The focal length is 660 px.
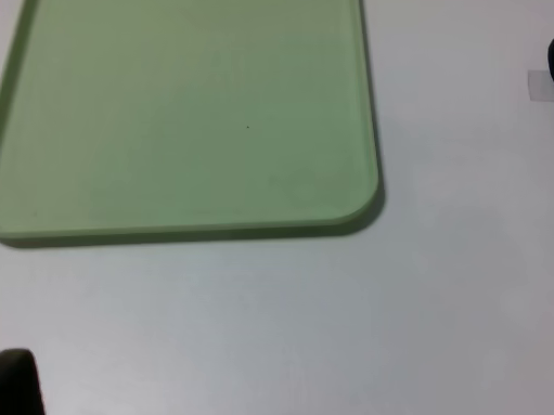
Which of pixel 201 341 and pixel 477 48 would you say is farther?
pixel 477 48

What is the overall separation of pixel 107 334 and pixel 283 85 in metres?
0.206

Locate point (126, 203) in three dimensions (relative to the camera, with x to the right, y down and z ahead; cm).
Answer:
(-9.4, -0.3, 41.1)

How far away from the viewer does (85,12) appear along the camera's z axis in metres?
0.511

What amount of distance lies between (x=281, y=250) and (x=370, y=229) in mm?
55

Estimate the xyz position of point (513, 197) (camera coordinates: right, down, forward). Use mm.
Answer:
(142, -6, 398)

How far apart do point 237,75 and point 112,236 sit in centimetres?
14.8

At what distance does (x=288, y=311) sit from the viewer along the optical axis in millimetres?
366

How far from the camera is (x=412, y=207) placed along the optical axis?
15.70 inches

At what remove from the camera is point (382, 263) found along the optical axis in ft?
1.243

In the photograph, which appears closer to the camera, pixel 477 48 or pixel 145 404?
pixel 145 404

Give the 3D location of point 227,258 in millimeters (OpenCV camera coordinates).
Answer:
(-29, 30, 387)

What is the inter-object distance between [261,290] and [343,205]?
0.074 meters

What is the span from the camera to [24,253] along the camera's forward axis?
0.398m

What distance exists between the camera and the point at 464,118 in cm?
43.4

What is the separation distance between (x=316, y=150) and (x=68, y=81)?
0.609 feet

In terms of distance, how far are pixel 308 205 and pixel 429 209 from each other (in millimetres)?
73

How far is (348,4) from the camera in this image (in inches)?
19.68

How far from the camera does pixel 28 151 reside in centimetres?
43.9

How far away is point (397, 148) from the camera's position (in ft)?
1.391
